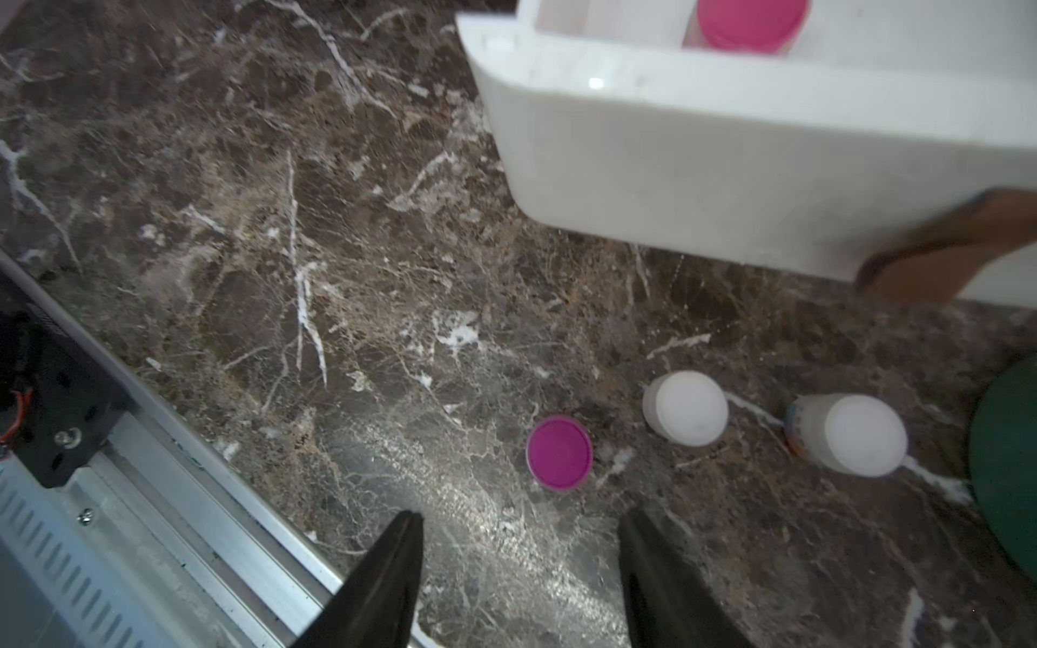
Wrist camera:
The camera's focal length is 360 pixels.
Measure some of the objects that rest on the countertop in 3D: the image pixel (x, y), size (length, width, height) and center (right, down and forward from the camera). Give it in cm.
- white capped bottle: [862, 435]; [3.7, 3.2, 3.4]; [15.4, 4.9, 17.9] cm

